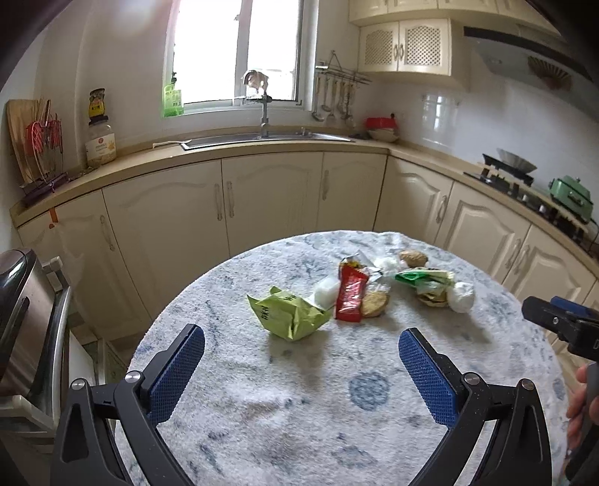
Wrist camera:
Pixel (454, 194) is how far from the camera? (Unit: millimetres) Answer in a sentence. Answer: Pixel (454, 194) appears at a camera distance of 860 millimetres.
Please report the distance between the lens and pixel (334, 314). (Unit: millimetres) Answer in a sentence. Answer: Along the camera's viewing axis, pixel (334, 314) is 258 millimetres out.
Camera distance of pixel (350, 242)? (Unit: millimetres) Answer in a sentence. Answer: The distance from the camera to pixel (350, 242) is 392 millimetres.
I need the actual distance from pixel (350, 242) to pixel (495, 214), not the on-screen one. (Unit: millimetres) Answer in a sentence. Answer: As the crow flies, pixel (350, 242) to pixel (495, 214) is 815 millimetres.
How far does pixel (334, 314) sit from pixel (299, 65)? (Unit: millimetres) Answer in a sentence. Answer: The distance from pixel (299, 65) to pixel (334, 314) is 1700 millimetres.
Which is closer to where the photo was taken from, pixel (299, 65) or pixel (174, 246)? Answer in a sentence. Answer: Between pixel (299, 65) and pixel (174, 246), the one more in the foreground is pixel (174, 246).
